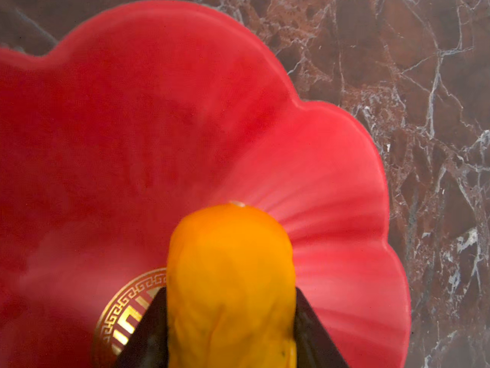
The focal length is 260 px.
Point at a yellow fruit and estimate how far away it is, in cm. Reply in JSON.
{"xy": [231, 278], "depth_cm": 7.0}
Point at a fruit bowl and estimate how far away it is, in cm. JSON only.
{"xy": [41, 166], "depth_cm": 8.7}
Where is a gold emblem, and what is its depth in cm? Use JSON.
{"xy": [124, 310], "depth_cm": 12.0}
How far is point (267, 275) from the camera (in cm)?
7.2
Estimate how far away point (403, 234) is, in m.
0.230
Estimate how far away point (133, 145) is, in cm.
10.4
